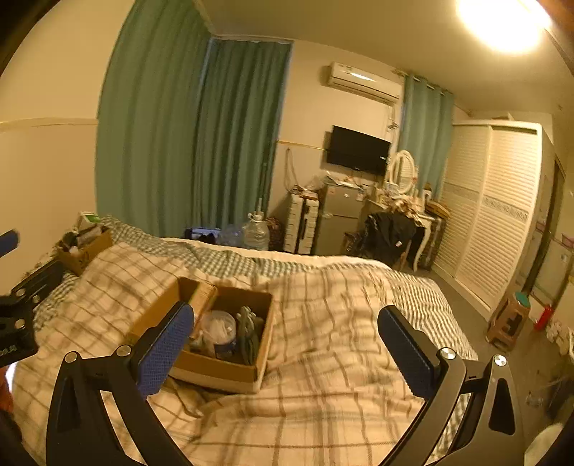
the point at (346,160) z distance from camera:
2.295 meters
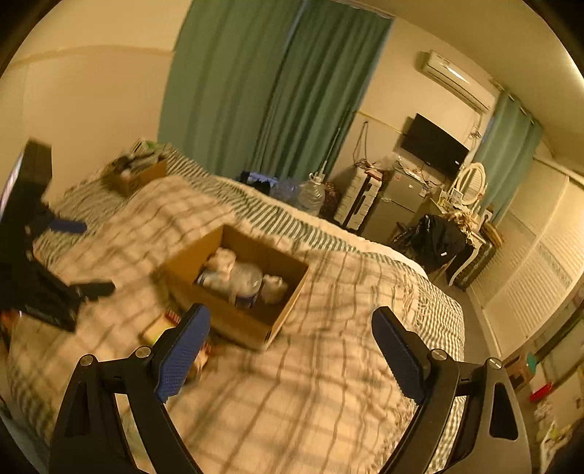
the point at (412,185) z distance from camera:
1.870 meters
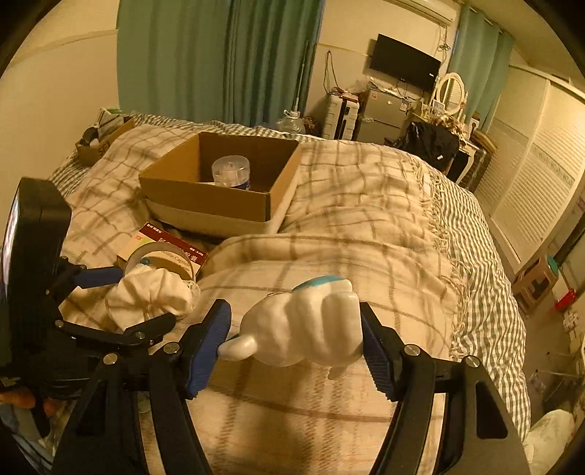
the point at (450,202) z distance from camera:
0.466 meters
